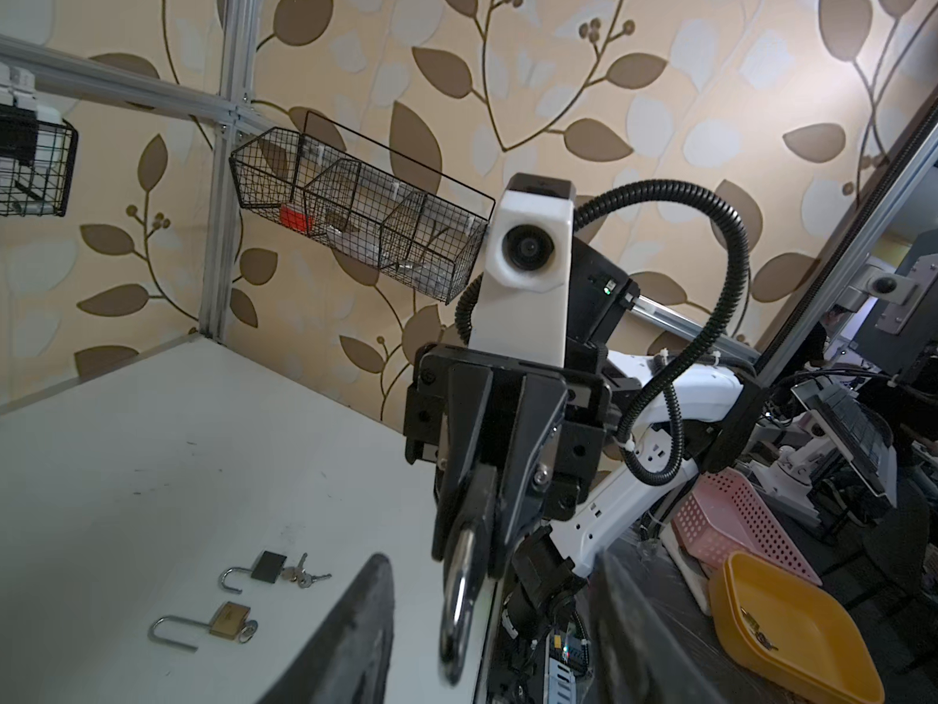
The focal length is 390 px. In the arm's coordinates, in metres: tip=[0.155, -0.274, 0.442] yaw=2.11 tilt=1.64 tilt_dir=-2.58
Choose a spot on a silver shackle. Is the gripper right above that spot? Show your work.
Silver shackle: at (458, 600)
Where the gripper would land: (481, 597)
Gap right in the image ≈ -0.006 m
Gap up in the image ≈ -0.002 m
Image right, in the arm's axes = (cos(yaw), sin(yaw)) = (cos(2.11), sin(2.11)) = (-0.513, 0.858)
Image up, in the arm's axes = (-sin(yaw), cos(yaw)) = (-0.858, -0.513)
Move = gap right × image right + gap up × image up = -0.006 × (-0.513, 0.858) + (-0.002) × (-0.858, -0.513) = (0.005, -0.004) m
Goal = tip + move = (0.155, -0.274) + (0.005, -0.004) = (0.160, -0.278) m
Length of the move = √(0.005² + (-0.004)²) = 0.006 m
Lined up (within 0.02 m)? 0.006 < 0.02, so yes
